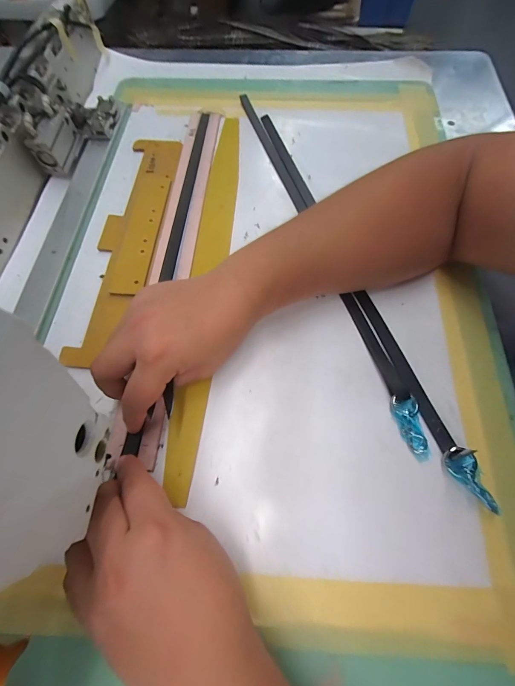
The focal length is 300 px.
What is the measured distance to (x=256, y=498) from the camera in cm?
24.6

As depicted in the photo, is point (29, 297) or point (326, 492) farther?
point (29, 297)

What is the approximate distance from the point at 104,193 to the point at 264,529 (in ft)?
1.35

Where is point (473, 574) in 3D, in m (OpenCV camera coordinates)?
(0.158, 0.169, 0.223)

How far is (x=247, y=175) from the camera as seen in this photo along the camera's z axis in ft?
1.28

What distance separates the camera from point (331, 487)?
0.829 feet

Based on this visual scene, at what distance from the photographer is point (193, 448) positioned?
0.879 ft

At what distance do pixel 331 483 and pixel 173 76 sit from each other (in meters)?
0.62

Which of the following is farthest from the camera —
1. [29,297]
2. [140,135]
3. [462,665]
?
[140,135]

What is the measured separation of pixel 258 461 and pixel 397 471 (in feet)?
0.38

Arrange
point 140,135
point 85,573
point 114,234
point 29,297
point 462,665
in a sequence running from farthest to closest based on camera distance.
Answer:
point 140,135 → point 114,234 → point 29,297 → point 462,665 → point 85,573

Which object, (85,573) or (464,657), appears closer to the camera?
(85,573)

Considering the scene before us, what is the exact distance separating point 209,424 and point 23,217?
12.93 inches

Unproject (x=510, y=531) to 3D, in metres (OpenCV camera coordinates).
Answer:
(0.194, 0.144, 0.233)

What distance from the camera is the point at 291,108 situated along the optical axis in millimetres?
451

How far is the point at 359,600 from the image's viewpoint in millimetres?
220

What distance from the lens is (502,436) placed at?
26.0 centimetres

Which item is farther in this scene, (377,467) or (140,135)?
(140,135)

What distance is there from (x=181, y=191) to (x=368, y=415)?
33.4 cm

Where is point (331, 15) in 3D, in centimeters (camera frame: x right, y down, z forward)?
(30.6, -136.3, 126.5)

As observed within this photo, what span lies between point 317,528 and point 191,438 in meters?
0.13

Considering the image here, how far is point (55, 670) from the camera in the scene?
0.21 metres

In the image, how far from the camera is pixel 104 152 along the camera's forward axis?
1.338 feet
